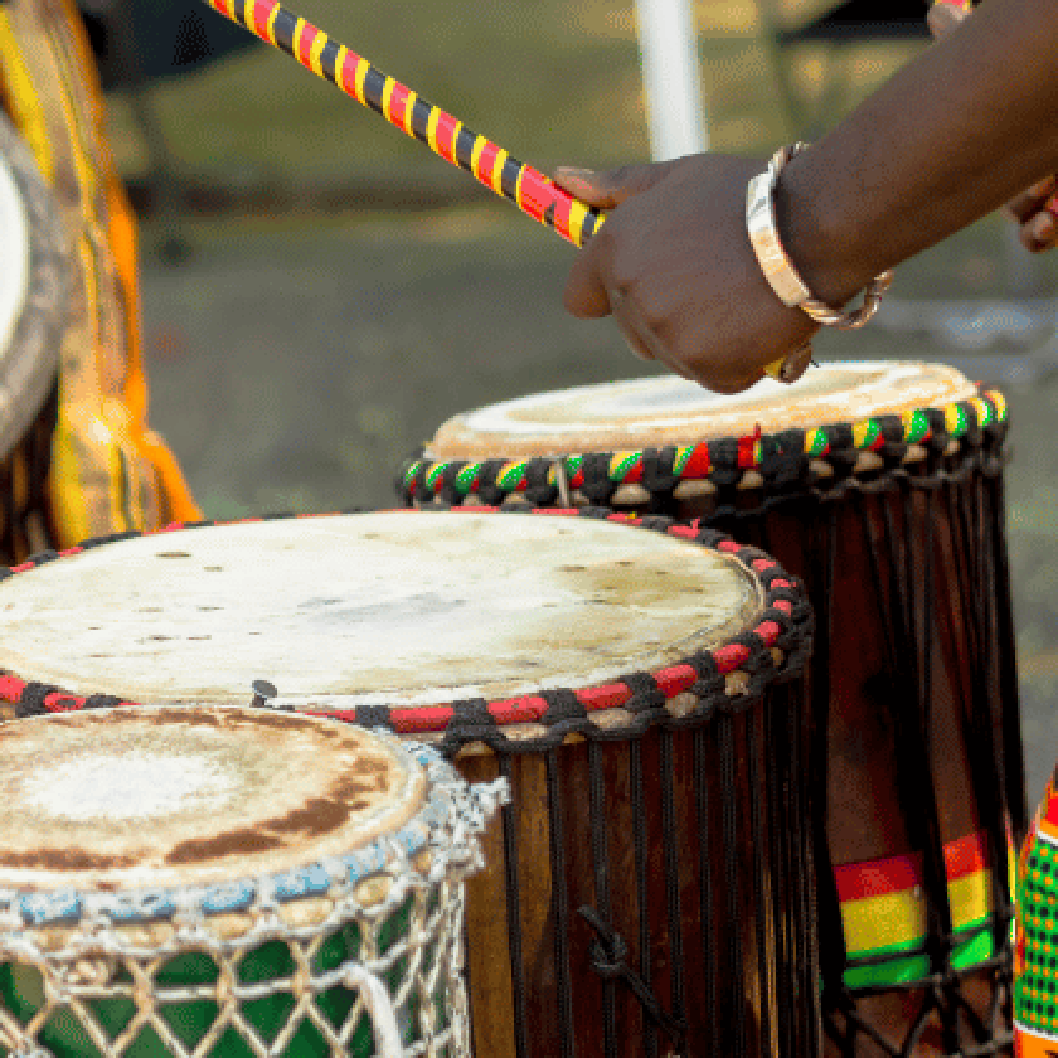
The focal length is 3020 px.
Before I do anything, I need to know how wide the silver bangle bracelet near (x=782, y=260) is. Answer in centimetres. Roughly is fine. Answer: Best guess: 7 cm.
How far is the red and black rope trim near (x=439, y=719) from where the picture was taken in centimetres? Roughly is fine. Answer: 116 cm or so.
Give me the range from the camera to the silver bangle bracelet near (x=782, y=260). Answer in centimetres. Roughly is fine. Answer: Looks like 115 cm.
